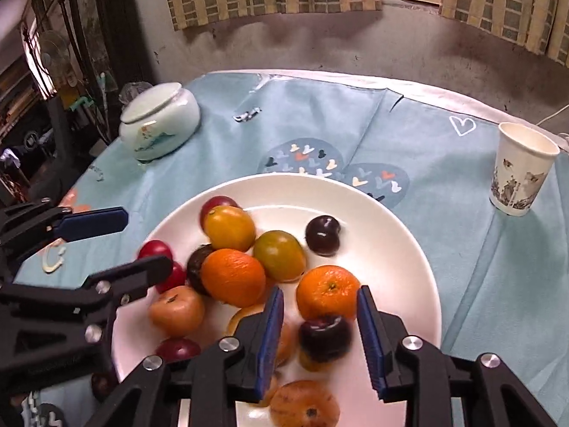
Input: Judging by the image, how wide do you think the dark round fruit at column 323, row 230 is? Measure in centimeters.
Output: 2.7 cm
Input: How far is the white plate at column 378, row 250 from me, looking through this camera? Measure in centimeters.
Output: 20.7 cm
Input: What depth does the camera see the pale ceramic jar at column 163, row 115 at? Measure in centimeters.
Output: 29.8 cm
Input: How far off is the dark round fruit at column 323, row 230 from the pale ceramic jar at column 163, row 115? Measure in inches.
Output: 11.3 in
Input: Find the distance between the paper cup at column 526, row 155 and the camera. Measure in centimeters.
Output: 17.9 cm
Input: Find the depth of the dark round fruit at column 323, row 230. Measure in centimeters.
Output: 20.9 cm
